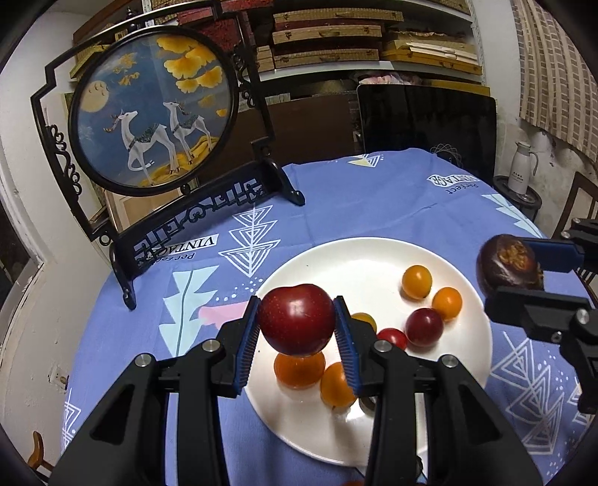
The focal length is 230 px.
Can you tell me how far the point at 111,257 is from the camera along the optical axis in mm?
298

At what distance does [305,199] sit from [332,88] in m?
0.876

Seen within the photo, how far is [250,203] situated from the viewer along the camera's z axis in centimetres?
46.5

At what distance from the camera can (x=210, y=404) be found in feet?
0.168

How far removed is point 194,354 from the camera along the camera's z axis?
0.070 meters

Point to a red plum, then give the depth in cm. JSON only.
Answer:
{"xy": [296, 317], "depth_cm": 9.5}

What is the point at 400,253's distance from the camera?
10.49 inches

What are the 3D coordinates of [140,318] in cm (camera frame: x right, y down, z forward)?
(-24.4, 11.4, 28.9)

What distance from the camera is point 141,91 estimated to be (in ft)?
0.779

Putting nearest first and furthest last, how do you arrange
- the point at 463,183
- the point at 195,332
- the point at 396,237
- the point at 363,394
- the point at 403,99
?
the point at 363,394 < the point at 195,332 < the point at 396,237 < the point at 463,183 < the point at 403,99

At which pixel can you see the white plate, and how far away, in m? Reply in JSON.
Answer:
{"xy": [374, 262], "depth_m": 0.278}

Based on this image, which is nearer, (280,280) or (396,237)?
(280,280)

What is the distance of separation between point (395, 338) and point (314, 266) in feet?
0.438

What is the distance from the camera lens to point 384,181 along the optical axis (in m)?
0.455

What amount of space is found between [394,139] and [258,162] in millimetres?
876

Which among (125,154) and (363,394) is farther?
(125,154)

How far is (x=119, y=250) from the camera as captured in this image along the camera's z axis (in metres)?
0.319

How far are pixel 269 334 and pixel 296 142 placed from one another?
110.2 centimetres

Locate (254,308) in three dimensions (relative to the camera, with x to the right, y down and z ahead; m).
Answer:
(-0.020, 0.030, 0.107)
